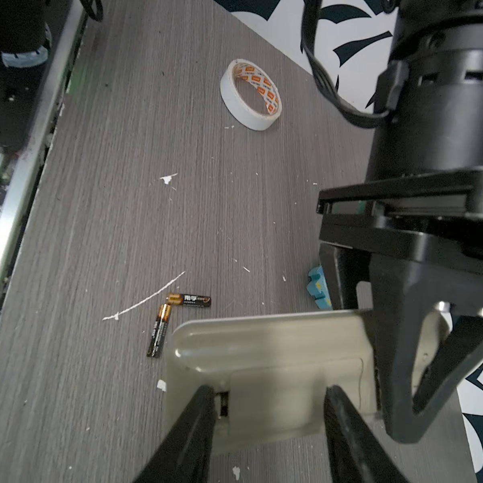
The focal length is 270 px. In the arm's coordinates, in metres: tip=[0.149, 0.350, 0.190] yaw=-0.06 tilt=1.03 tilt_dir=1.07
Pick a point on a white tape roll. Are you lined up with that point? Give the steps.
White tape roll: at (242, 69)
Where the gripper would land if lowered straight down: (260, 397)
Offset right in the image ≈ 0.062 m, ignoring height (the point only appears left of the landing spot because of the viewpoint)
Offset up in the image ≈ 0.393 m
Image right, in the arm's axes = (cos(yaw), sin(yaw)) = (cos(-0.06), sin(-0.06)) = (0.998, -0.060)
Image up, in the arm's axes = (-sin(yaw), cos(yaw)) = (0.060, 0.998)
Move = offset right × image right + offset up × image up = 0.062 × (0.998, -0.060) + 0.393 × (0.060, 0.998) = (0.085, 0.388) m
Goal = tip + move = (0.149, 0.350) + (0.085, 0.388) = (0.234, 0.738) m
Length of the move = √(0.085² + 0.388²) = 0.397 m
Lined up (within 0.02 m)? 0.397 ≥ 0.02, so no
